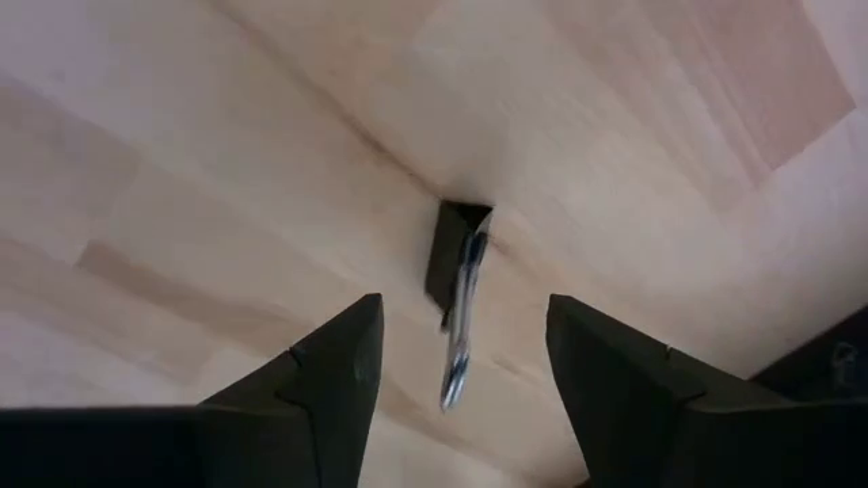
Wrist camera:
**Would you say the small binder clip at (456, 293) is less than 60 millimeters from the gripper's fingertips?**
yes

